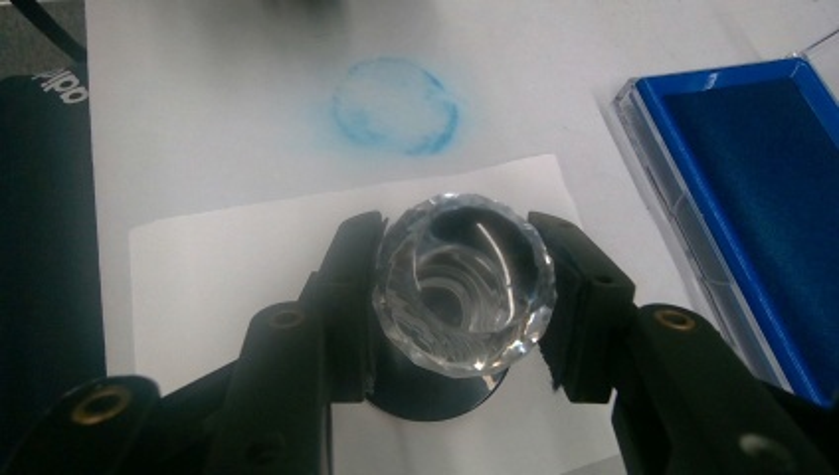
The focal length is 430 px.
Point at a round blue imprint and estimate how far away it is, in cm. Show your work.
Location: (394, 107)
Opposite edges: (336, 94), (458, 117)
Size in the image = √((458 − 336)² + (117 − 94)²) = 124 px
Physical size ≈ 4.8 cm
Depth = focal length × physical size ÷ size in the image = 430 × 4.8 ÷ 124 = 16.6 cm
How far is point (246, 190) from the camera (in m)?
0.146
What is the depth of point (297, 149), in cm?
15.5
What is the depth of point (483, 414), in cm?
13.0
